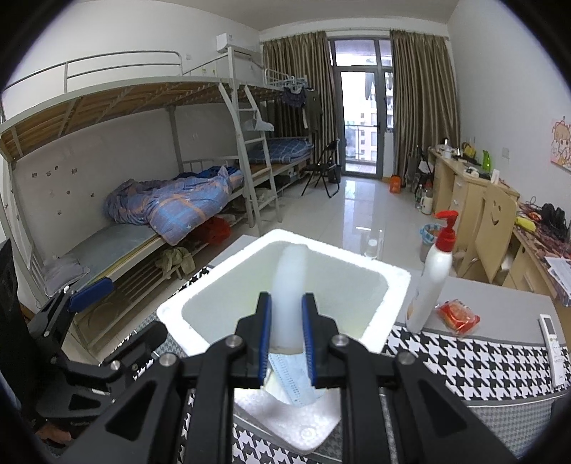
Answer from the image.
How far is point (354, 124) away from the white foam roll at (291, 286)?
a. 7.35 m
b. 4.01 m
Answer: b
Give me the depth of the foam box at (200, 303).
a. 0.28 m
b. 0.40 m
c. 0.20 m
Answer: c
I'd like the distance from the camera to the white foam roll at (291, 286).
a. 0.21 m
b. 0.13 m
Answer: b
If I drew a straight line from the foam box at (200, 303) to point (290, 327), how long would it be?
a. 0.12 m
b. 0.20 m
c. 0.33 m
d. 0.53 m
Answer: a
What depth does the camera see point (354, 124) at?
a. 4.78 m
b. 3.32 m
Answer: b
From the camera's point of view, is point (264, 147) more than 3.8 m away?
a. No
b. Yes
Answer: a
